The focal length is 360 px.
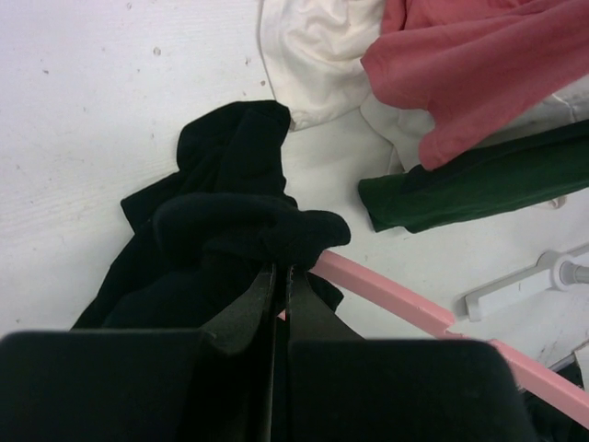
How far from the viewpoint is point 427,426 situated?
2.9 centimetres

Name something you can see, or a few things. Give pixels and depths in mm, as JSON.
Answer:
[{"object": "white cloth", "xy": [313, 47], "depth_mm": 385}, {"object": "pink-red garment", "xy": [479, 55], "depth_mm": 260}]

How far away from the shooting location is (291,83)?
0.393m

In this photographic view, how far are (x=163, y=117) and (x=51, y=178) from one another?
0.379ft

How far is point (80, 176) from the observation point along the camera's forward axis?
1.092 feet

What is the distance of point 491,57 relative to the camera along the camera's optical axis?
0.834ft

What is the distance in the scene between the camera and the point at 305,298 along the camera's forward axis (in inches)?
3.92

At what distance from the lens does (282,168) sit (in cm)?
39.9

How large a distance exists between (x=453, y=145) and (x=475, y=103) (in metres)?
0.034

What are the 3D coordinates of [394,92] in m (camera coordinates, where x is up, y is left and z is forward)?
(0.122, -0.087, 0.333)

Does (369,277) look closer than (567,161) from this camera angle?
Yes

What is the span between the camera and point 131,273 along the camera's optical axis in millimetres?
323

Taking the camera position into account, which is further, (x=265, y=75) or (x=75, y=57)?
(x=265, y=75)

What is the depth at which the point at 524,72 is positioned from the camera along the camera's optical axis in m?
0.241

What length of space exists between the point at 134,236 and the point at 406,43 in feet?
0.997

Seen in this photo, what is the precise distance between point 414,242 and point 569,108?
0.846 feet

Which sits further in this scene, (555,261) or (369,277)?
(555,261)

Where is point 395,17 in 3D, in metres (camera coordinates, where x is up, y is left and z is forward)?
(0.232, -0.107, 0.400)
